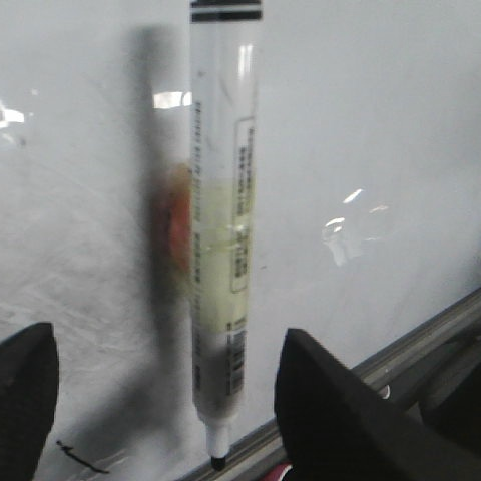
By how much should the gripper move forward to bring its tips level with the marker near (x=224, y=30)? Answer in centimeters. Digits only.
1.3
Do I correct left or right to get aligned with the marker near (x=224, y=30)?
right
